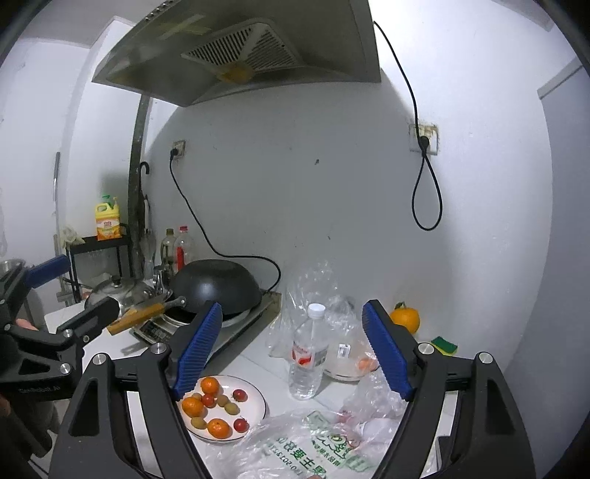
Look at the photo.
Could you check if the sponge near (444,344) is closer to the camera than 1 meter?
yep
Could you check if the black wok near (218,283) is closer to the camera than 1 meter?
yep
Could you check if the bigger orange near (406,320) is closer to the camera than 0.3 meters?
nope
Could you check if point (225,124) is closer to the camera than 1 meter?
yep
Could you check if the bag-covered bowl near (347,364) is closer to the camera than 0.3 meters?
nope
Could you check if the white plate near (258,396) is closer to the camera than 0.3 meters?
nope
